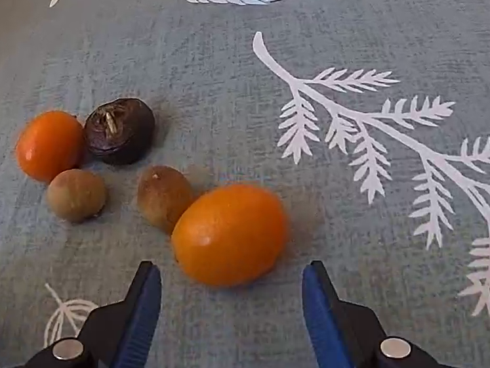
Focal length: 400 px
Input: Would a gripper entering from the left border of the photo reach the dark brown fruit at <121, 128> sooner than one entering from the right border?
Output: Yes
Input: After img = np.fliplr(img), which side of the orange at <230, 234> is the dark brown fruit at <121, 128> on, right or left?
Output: Right
